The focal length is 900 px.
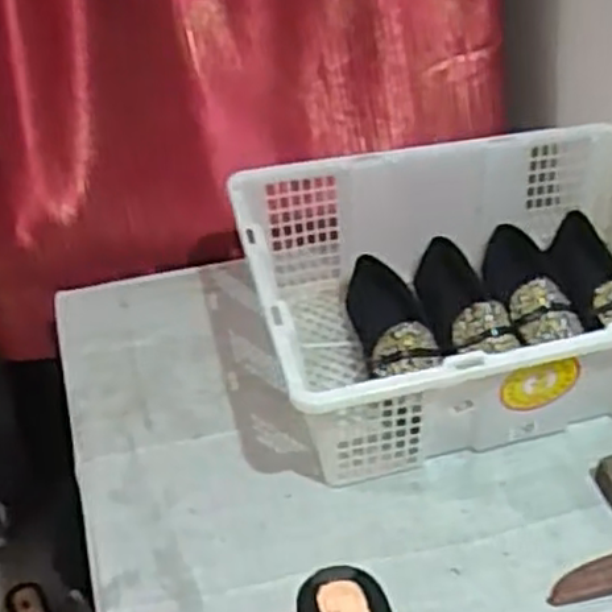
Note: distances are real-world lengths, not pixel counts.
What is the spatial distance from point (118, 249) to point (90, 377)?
0.233m

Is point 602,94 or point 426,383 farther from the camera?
point 602,94

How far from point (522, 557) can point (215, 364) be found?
396 mm

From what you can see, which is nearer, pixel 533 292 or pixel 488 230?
pixel 533 292

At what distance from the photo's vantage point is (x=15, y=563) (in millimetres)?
1710

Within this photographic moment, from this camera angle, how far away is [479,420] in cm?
87.2

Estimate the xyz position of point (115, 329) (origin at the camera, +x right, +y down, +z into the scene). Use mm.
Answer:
(-202, 28, 1045)

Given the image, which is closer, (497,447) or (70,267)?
(497,447)

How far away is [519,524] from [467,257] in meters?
0.372

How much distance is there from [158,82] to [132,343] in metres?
0.321

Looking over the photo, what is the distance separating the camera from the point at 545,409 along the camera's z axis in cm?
89.2

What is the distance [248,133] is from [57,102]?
217 mm

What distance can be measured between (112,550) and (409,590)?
0.273 m

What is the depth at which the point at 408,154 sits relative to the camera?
1.040 metres

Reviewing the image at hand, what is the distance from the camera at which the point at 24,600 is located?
1586 mm

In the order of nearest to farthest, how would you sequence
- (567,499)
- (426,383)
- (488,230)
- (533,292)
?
(426,383), (567,499), (533,292), (488,230)

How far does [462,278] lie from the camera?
3.641ft

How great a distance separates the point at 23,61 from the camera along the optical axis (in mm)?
1115

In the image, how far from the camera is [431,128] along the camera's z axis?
4.057 ft

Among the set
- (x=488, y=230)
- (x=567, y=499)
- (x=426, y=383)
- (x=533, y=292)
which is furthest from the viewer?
(x=488, y=230)

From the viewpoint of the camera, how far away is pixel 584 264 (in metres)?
1.098

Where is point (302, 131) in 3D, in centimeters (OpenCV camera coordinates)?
(0.2, -22.2, 120.4)

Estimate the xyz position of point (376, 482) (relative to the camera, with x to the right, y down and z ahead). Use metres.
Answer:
(0.071, 0.177, 0.894)
